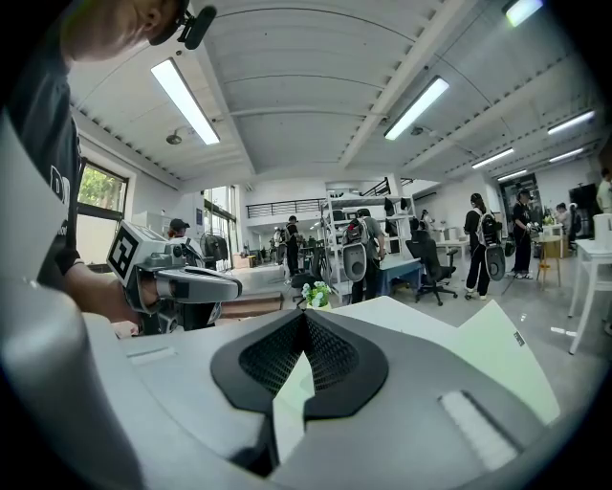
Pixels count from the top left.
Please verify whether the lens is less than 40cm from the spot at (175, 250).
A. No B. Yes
B. Yes
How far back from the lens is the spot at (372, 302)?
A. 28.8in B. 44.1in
A. 28.8in
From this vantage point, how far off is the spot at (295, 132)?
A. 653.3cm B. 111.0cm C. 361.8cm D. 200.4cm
D. 200.4cm
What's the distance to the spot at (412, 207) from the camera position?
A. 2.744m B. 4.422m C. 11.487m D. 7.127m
A. 2.744m
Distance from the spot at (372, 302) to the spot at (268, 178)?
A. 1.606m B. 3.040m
B. 3.040m
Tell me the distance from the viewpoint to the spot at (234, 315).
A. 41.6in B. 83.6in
B. 83.6in
